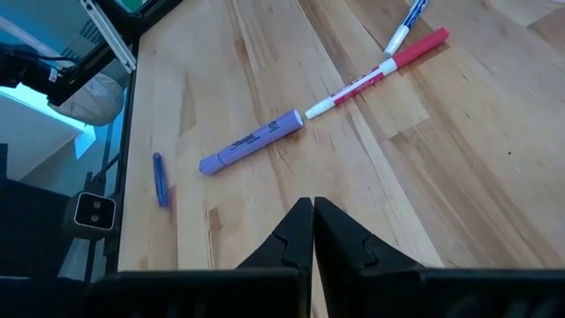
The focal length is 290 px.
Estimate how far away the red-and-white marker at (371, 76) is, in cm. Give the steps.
Physical size ≈ 13.7 cm
Edges: (306, 116), (447, 31)
Apparent size = √((447 - 306)² + (116 - 31)²) = 165 px
Distance from the camera = focal length · physical size / apparent size = 290 · 13.7 / 165 = 24.1 cm
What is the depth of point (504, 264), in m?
0.16
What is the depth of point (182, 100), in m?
0.41
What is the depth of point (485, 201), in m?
0.18
